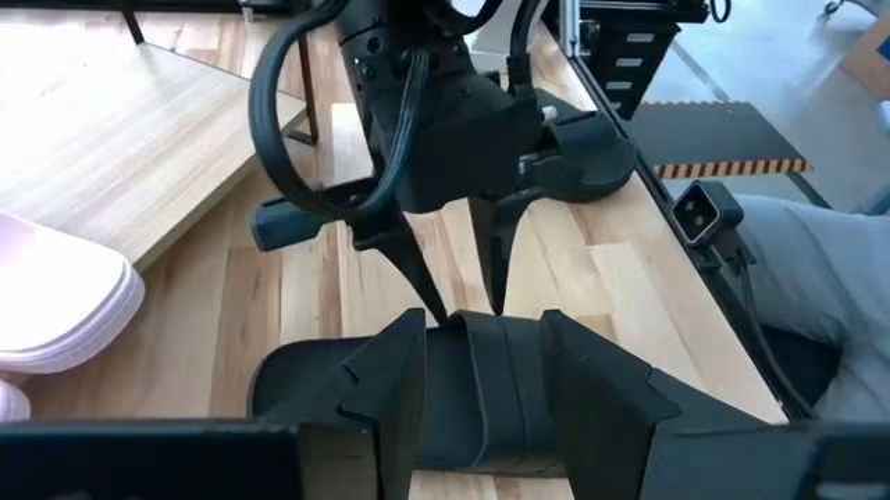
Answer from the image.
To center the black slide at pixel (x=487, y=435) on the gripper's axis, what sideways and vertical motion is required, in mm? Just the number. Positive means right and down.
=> [12, 130]
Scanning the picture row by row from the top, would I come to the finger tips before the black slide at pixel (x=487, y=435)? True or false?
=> true
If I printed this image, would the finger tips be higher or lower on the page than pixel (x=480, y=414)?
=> higher
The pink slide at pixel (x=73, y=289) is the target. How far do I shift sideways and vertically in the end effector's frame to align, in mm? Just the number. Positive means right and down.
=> [-221, 49]
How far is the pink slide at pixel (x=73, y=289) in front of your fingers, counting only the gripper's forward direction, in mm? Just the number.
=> 131
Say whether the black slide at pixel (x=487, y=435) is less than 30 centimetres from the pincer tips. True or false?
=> true
